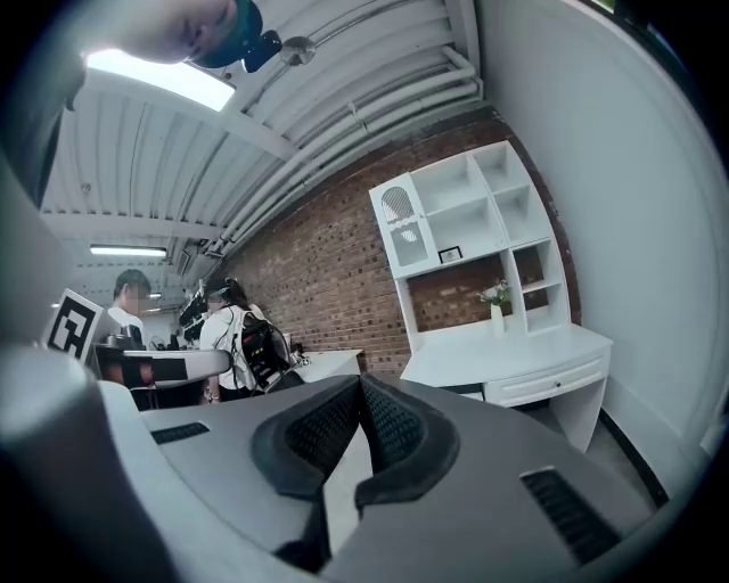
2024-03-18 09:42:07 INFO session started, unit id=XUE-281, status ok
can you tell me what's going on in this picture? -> it's a fisheye view past a gripper's dark jaws into a room with a brick wall, a desk with shelves holding a vase of flowers, and a few people on the left, one wearing a backpack.
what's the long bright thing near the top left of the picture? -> it's a ceiling light.
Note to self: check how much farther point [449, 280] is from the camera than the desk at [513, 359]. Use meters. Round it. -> 0.6
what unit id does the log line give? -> xue-281
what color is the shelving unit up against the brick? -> it's white.
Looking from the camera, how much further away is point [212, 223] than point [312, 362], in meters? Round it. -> 0.8
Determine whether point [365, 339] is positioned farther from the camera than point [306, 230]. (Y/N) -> N
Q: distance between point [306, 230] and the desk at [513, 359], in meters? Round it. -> 2.0
